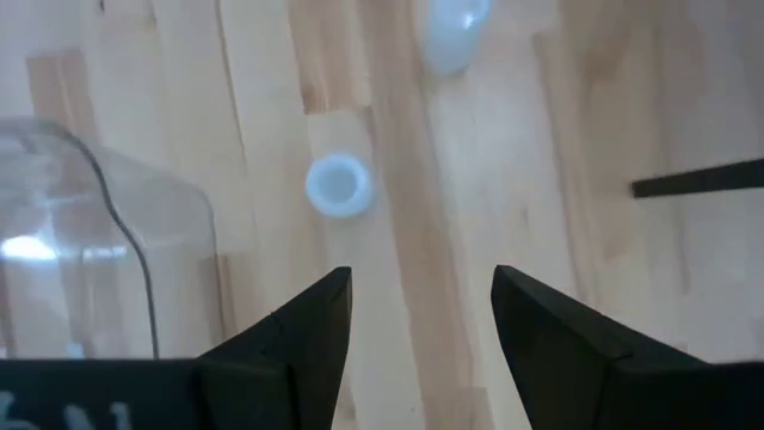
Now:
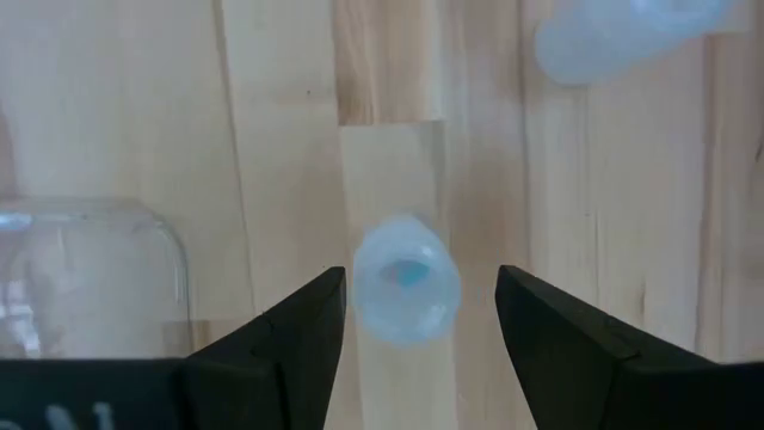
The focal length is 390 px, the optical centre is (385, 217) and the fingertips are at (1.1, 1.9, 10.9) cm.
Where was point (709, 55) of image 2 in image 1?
[539, 48]
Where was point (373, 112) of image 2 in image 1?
[325, 103]
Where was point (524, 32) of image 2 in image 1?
[416, 41]
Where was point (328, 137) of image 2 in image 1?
[299, 123]
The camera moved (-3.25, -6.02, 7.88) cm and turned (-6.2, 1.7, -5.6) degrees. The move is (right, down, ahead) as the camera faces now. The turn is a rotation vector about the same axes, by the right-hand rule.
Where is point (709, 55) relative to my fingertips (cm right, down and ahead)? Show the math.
Same point in image 1: (539, 48)
Lens distortion: small
With the camera's turn undone = (539, 48) rotated by (6.2, -1.7, 5.6) degrees = (552, 14)
Disparity in x = 552 - 709 = -157 px
Pixels from centre = 552 - 385 = 167 px
Depth = (focal length * move right - pixels from centre * move ahead) / disparity = (390 * (-3.25) - 167 * 7.88) / (-157) = (-1267.5 - 1315.96) / (-157) = -2583.46 / (-157) = 16.5 cm
Right of the camera ≈ 13.9 cm
Down from the camera ≈ -6.9 cm
Offset = (right, down, depth) - fingertips = (13.9, -6.9, 16.5) - (1.1, 1.9, 10.9) = (12.8, -8.8, 5.6) cm
Between the fingers? no
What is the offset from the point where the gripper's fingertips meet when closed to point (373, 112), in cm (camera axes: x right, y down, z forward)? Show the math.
Same point in image 1: (325, 103)
Lens distortion: small
With the camera's turn undone = (325, 103) rotated by (6.2, -1.7, 5.6) degrees = (325, 49)
Disparity in y = 49 - 112 = -63 px
Pixels from centre = 49 - 217 = -168 px
Depth = (focal length * move down - pixels from centre * move ahead) / disparity = (390 * (-6.02) - (-168) * 7.88) / (-63) = (-2347.8 - (-1323.84)) / (-63) = -1023.96 / (-63) = 16.3 cm
Right of the camera = (x - centre x) * depth / focal length = (373 - 385) * 16.3 / 390 = -0.5 cm
Down from the camera = (y - centre y) * depth / focal length = (112 - 217) * 16.3 / 390 = -4.4 cm
Offset = (right, down, depth) - fingertips = (-0.5, -4.4, 16.3) - (1.1, 1.9, 10.9) = (-1.6, -6.3, 5.4) cm
Between the fingers? no
